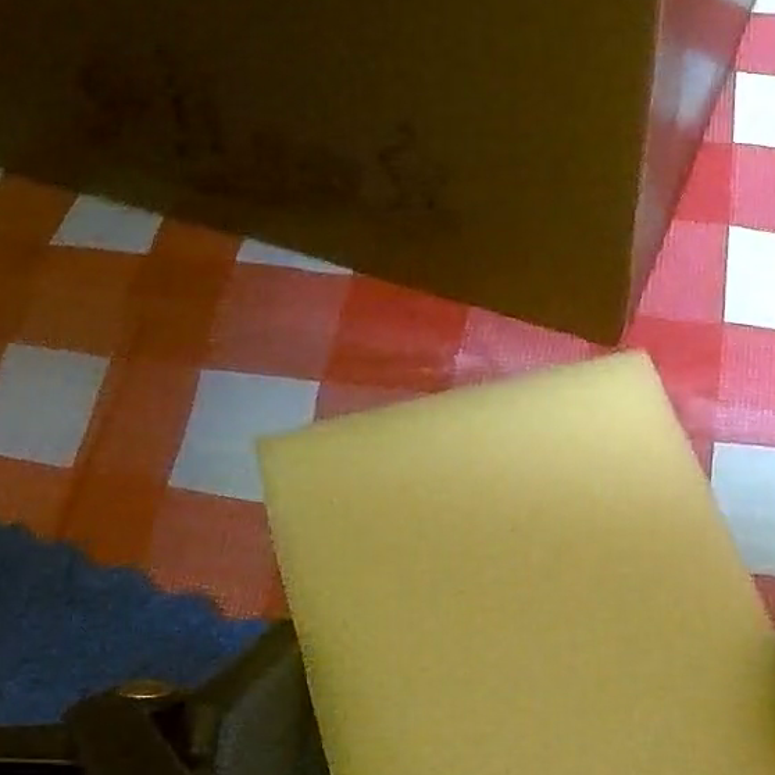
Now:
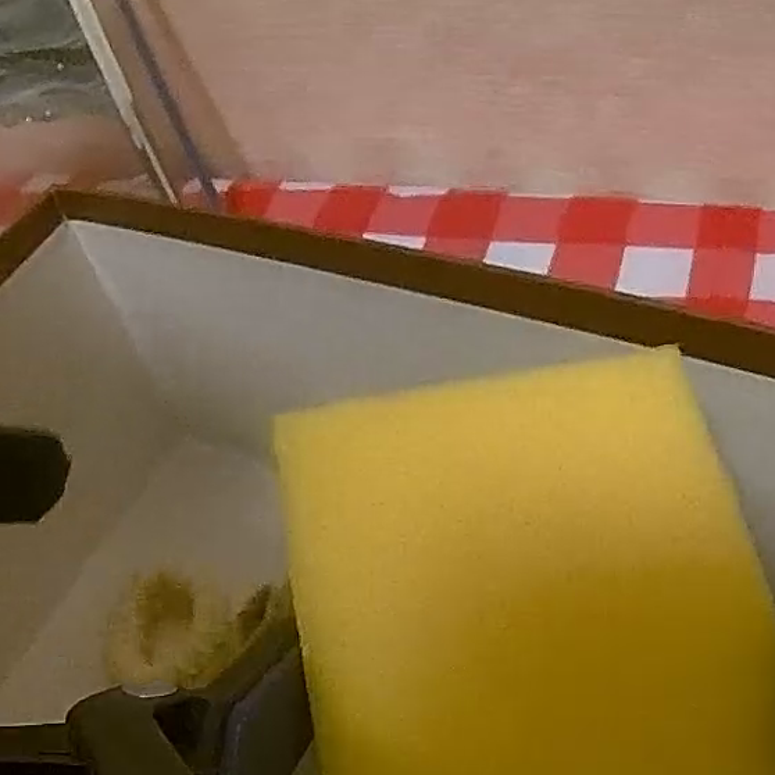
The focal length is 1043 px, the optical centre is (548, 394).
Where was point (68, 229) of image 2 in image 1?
out of view
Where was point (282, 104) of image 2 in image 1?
out of view
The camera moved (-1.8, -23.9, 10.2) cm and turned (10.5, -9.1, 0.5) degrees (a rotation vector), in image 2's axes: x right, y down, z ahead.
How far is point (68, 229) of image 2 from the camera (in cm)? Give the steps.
In image 1: out of view, so can't triangulate
Depth ≈ 29.2 cm
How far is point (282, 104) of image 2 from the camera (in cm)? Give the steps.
In image 1: out of view, so can't triangulate
Depth ≈ 45.0 cm
